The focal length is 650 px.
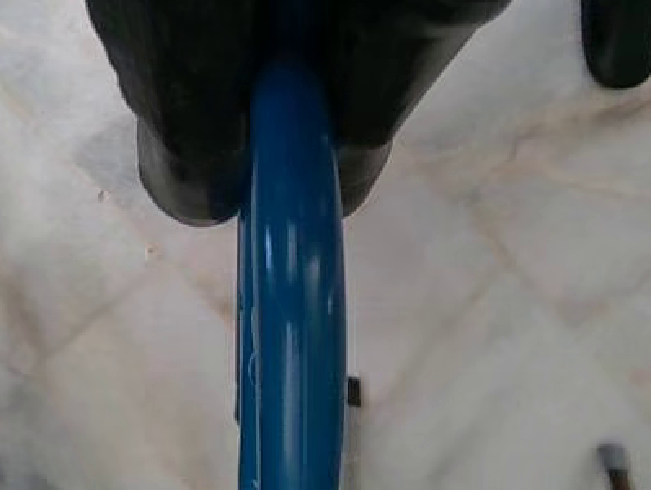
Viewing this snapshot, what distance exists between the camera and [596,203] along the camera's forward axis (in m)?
0.668

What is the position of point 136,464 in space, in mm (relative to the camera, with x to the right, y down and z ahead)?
(-197, 229, 659)

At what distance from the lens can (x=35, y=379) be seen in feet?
2.085

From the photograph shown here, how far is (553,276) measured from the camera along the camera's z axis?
672mm

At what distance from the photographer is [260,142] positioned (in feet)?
0.212

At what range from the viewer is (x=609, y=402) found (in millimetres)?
698

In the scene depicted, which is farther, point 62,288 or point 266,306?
point 62,288

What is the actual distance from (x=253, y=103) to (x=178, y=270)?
1.930ft

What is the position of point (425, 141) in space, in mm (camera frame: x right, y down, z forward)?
(94, -100, 639)

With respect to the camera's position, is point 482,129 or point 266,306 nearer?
point 266,306

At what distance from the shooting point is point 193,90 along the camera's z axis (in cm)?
6.7

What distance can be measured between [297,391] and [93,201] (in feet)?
1.970

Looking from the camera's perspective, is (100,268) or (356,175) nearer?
(356,175)

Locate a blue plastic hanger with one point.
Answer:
(291,389)

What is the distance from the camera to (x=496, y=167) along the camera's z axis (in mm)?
651

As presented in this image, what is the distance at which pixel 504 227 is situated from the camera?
0.660 meters

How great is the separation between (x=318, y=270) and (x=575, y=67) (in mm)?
649

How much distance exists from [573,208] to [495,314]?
128mm
